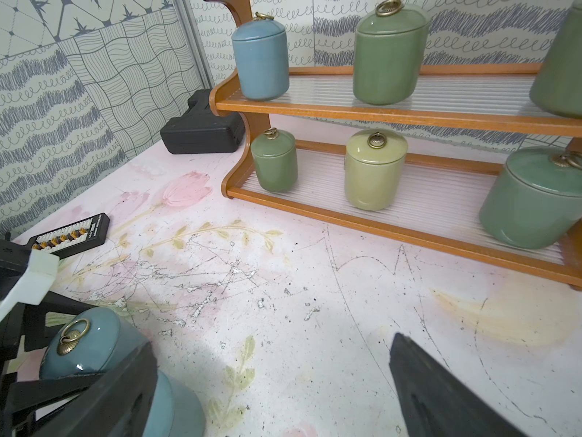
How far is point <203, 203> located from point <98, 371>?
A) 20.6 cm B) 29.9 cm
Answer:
B
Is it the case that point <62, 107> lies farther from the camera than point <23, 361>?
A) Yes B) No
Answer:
A
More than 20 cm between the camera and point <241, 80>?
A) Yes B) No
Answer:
A
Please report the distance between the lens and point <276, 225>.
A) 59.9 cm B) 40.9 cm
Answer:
B
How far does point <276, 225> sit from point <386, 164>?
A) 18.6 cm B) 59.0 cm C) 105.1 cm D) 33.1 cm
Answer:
A
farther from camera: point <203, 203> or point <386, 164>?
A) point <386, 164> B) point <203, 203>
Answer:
B
